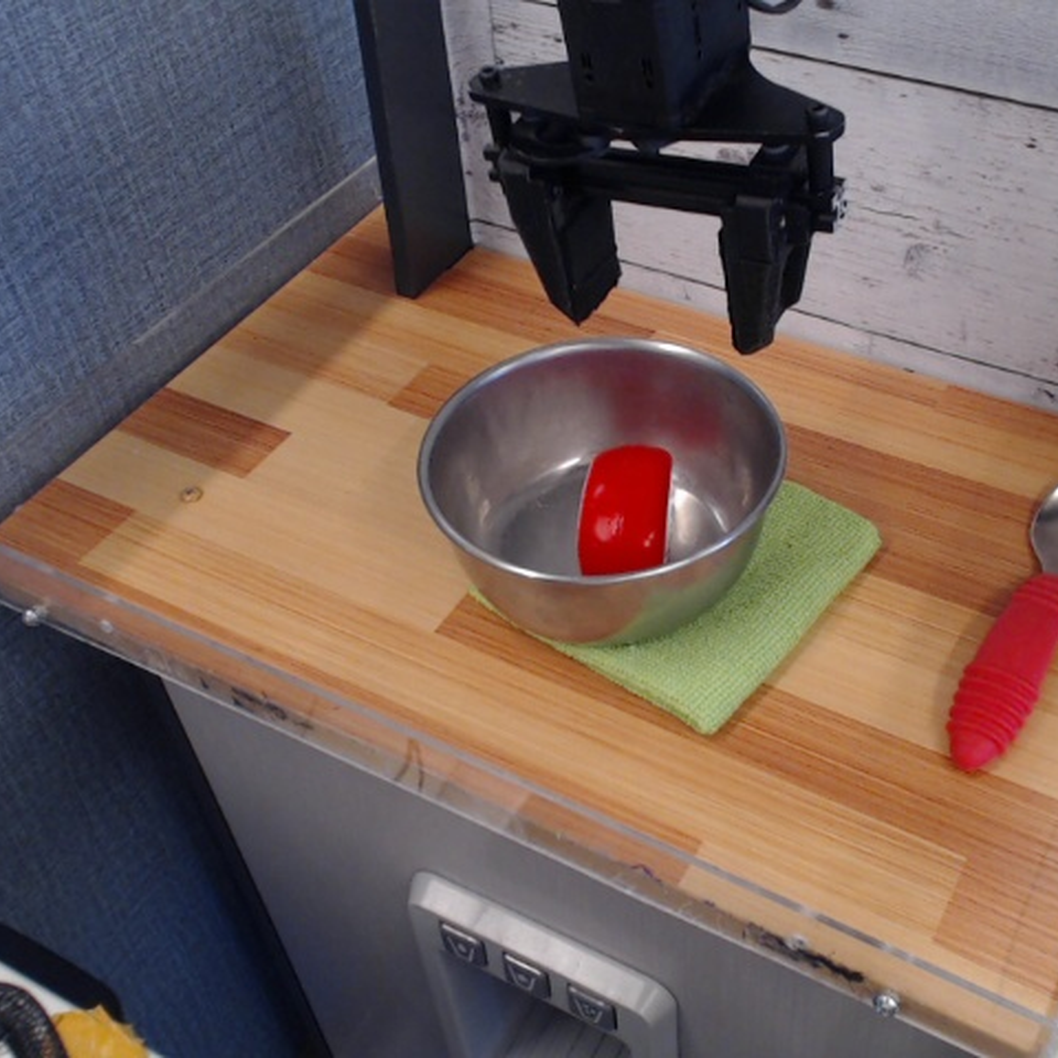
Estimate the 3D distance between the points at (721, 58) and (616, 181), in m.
0.041
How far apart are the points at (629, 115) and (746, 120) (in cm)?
2.8
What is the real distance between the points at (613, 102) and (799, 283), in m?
0.074
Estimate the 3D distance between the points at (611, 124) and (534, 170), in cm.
3.2
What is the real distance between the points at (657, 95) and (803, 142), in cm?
3.6
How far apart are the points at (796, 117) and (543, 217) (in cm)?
7.6
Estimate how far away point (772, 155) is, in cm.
32.8
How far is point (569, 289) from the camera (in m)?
0.376
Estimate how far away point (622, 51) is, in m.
0.312
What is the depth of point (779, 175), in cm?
32.4
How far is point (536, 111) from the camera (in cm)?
34.0
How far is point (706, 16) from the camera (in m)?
0.322
